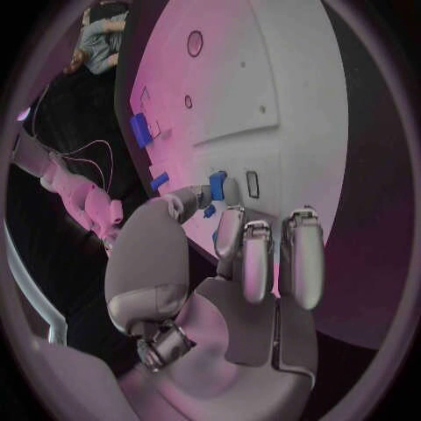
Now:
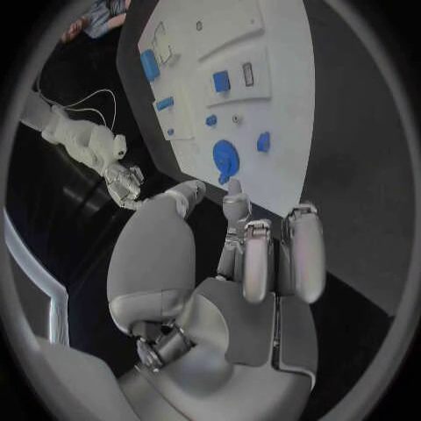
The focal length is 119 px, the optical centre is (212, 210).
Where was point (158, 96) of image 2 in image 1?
[154, 164]
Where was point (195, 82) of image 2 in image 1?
[190, 168]
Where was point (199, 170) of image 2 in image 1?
[200, 242]
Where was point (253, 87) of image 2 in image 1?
[258, 200]
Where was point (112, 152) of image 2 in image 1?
[109, 219]
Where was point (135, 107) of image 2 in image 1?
[135, 160]
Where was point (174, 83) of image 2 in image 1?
[168, 159]
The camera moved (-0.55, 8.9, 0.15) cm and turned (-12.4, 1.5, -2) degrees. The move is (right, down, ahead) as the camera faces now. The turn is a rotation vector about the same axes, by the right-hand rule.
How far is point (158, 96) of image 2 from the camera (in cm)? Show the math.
In image 1: (154, 164)
Lens distortion: too large to triangulate
Depth ≈ 24.6 cm
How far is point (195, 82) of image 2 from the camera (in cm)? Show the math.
In image 1: (190, 168)
Lens distortion: too large to triangulate
Depth ≈ 15.9 cm
